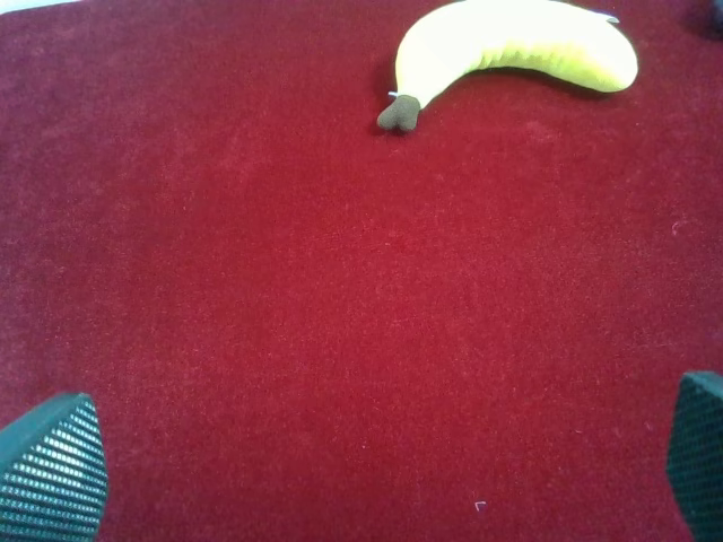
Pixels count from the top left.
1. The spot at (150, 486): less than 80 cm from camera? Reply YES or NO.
YES
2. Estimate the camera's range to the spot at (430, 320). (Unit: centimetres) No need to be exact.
I'd estimate 40 cm.
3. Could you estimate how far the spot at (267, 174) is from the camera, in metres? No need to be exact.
Around 0.47 m.
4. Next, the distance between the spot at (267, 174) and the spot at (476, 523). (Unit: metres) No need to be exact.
It comes to 0.26 m.
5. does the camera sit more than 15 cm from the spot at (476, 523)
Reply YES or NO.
YES
